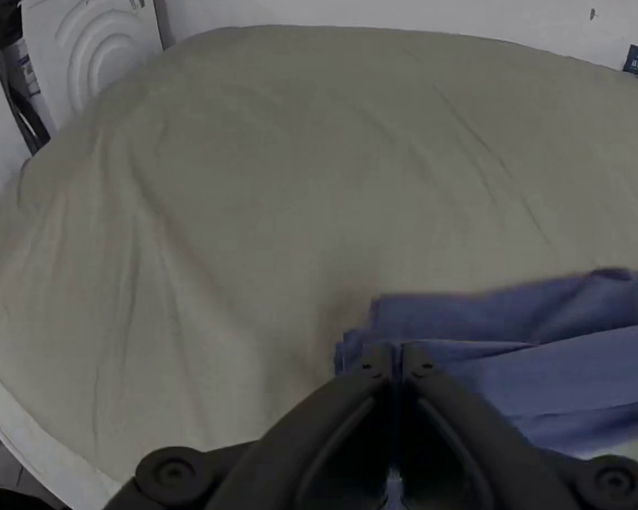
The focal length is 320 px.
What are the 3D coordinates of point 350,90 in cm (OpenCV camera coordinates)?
(4.0, -25.6, 44.7)

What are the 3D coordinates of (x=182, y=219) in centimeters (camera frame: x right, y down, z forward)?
(-13.8, -3.2, 30.0)

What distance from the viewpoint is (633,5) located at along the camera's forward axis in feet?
1.441

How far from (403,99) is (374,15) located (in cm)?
67.2

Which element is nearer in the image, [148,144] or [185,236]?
[185,236]

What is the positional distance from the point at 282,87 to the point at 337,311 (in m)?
0.409

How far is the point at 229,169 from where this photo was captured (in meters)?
0.341

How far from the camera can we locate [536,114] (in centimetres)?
38.0

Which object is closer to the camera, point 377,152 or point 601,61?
point 377,152

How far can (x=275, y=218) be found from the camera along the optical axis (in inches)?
11.34

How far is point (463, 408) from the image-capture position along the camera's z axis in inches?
2.67

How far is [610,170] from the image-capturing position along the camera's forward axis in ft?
0.933

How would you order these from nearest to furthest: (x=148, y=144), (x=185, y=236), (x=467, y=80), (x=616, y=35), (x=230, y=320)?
(x=230, y=320) → (x=185, y=236) → (x=148, y=144) → (x=467, y=80) → (x=616, y=35)

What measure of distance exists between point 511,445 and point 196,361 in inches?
8.28

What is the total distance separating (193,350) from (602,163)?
20.42 inches

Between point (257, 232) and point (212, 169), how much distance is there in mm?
122

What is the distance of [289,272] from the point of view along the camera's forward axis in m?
0.251

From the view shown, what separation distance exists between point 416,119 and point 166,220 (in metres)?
0.328

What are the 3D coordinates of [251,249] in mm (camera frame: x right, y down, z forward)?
(-58, -4, 269)

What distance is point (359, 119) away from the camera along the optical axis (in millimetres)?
386

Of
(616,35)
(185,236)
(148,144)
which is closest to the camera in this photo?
(185,236)

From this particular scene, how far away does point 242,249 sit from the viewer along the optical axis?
270mm

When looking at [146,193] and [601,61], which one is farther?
[601,61]
